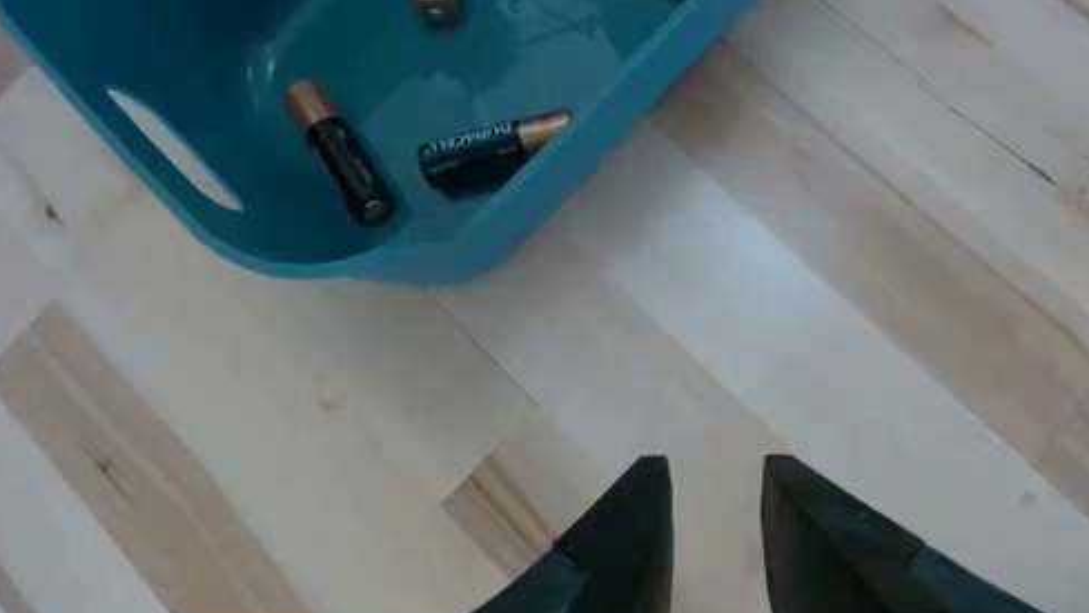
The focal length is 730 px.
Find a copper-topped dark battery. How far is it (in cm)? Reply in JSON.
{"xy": [324, 125], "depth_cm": 22.7}
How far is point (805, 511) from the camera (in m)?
0.086
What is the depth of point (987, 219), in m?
0.213
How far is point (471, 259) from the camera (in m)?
0.197
